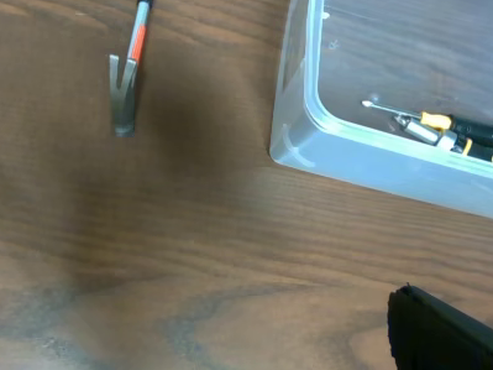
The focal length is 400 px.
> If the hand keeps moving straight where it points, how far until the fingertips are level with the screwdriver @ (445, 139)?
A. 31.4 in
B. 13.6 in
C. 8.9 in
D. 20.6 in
C. 8.9 in
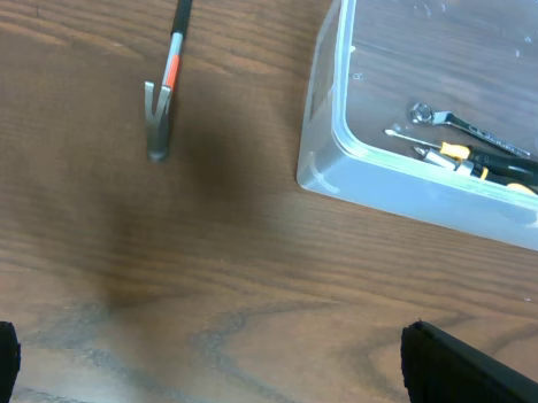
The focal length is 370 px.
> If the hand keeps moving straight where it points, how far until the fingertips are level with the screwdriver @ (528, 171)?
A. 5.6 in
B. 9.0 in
B. 9.0 in
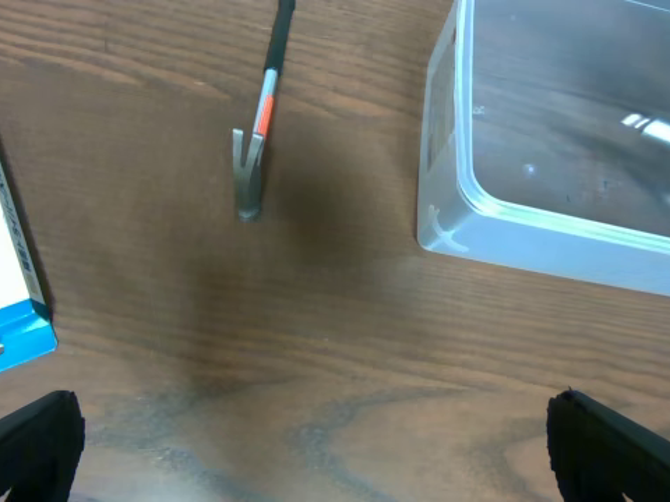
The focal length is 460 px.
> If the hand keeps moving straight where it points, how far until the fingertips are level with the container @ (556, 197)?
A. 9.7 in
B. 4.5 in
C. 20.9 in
A. 9.7 in
